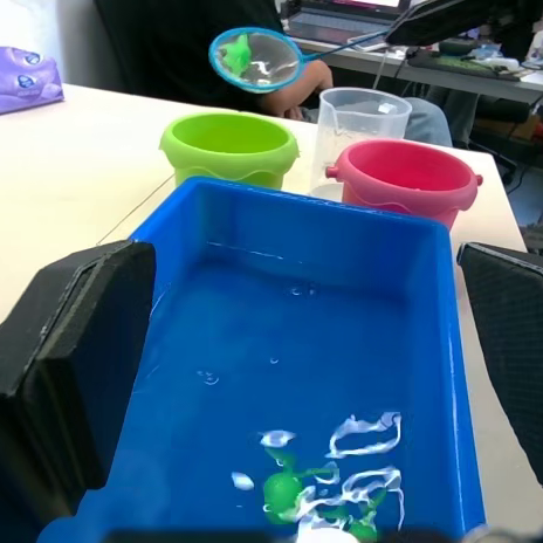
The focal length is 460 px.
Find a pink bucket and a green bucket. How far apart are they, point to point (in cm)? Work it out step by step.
Pink bucket: pixel (398, 176), depth ≈ 43.4 cm
Green bucket: pixel (225, 158), depth ≈ 34.4 cm
Difference across the image ≈ 15.3 cm
Depth difference = 43.4 − 34.4 = 9.0 cm
Straight-line distance = √(difference across the image² + depth difference²) = √(15.3² + 9.0²) = 17.8 cm
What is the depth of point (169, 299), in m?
0.320
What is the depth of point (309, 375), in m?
0.273
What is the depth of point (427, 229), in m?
0.313
